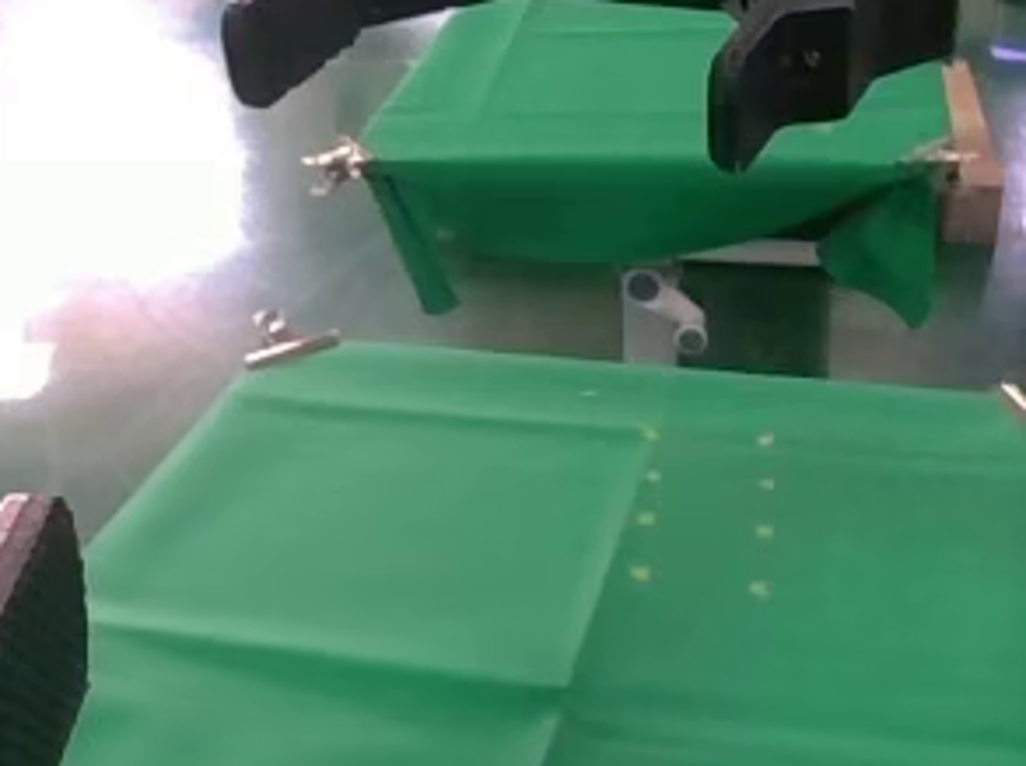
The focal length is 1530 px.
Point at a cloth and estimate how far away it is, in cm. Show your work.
Position in the image: (534, 141)
Edge pixels: (368, 150), (932, 166)
Span in the image = √((932 - 368)² + (166 - 150)²) = 564 px
True span ≈ 51.0 cm
Depth = focal length · true span / span in the image = 1530 · 51.0 / 564 = 138.4 cm
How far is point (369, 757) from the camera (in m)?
0.748
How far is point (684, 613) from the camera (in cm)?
83.8
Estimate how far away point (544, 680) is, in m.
0.793
